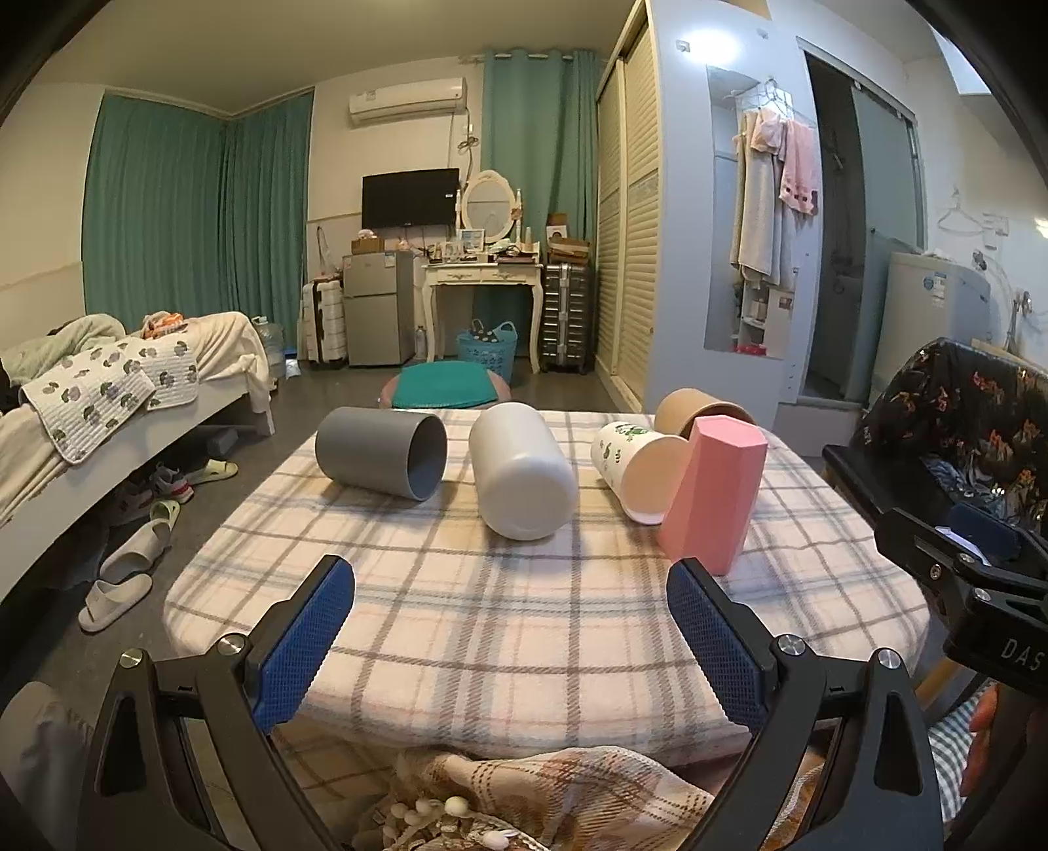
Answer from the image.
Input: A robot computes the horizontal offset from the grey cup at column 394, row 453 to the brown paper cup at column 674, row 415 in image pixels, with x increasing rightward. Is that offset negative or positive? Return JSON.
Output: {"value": "positive"}
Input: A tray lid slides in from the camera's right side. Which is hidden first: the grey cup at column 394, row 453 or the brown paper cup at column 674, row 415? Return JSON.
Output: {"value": "the brown paper cup"}
